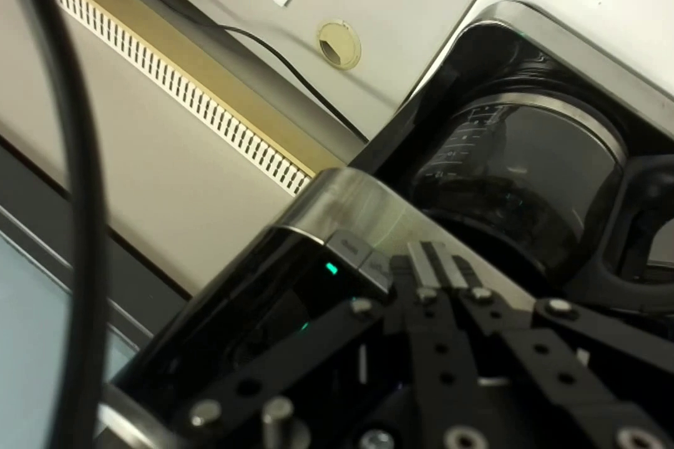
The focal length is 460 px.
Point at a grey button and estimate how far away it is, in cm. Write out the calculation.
Pixel: (352, 248)
Endpoints: (332, 235), (365, 258)
Size in the image = √((365 - 332)² + (258 - 235)²) = 40 px
Real size ≈ 1.6 cm
Distance = focal length × real size / size in the image = 460 × 1.6 / 40 = 18.4 cm
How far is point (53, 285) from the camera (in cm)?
54.7
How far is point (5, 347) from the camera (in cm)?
51.6
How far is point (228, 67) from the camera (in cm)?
65.7
